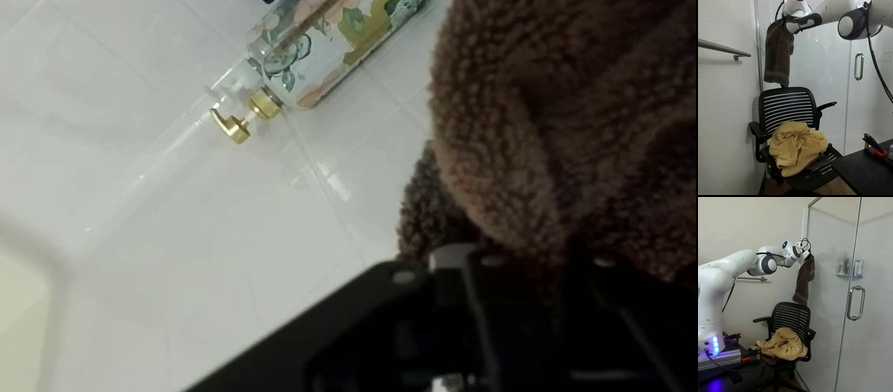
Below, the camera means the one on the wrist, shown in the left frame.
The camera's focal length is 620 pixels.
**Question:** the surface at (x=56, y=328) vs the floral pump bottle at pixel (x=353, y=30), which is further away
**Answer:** The surface at (x=56, y=328) is deeper.

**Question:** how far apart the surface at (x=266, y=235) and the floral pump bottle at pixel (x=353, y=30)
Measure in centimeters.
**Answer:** Straight line: 24.1 centimeters.

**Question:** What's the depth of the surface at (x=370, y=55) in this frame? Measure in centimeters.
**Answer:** About 72.2 centimeters.

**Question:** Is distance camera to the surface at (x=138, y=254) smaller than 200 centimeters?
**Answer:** yes

